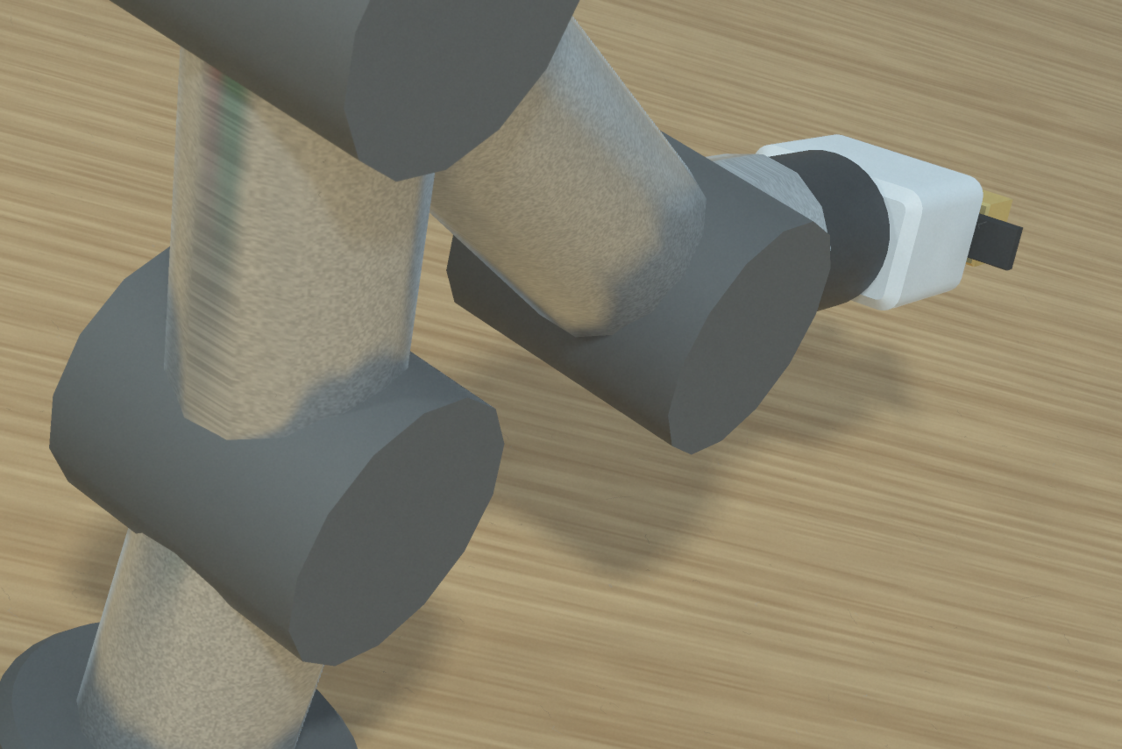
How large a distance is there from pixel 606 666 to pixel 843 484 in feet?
0.693

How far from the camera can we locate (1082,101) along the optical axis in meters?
1.602

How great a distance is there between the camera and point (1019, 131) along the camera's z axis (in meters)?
1.497

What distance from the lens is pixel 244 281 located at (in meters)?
0.547

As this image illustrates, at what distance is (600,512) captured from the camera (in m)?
0.910

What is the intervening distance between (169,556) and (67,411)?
0.044 metres

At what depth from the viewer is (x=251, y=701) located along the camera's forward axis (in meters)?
0.623

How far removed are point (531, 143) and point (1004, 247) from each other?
1.096 ft

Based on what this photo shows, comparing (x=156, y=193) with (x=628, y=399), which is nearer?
(x=628, y=399)

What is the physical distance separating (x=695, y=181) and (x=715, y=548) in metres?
0.255

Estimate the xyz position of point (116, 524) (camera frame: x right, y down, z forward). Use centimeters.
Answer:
(-14.6, 4.9, 79.6)

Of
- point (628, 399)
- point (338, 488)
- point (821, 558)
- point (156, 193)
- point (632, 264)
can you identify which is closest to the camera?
point (338, 488)

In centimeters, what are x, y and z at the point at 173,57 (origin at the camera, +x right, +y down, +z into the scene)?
(-18.5, -15.1, 115.3)

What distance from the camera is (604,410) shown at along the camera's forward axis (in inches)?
38.72

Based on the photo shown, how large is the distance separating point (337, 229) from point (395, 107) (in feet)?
0.163

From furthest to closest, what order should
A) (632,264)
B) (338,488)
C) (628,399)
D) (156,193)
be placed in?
(156,193)
(628,399)
(632,264)
(338,488)

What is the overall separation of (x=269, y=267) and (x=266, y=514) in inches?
2.56

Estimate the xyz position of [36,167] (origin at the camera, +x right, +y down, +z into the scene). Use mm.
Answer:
(-217, -85, 1003)

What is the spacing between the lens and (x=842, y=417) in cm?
105.3

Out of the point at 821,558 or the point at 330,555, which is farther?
the point at 821,558

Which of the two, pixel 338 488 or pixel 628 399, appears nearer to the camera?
pixel 338 488

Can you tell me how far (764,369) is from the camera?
2.399ft

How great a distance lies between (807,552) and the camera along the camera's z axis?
937mm
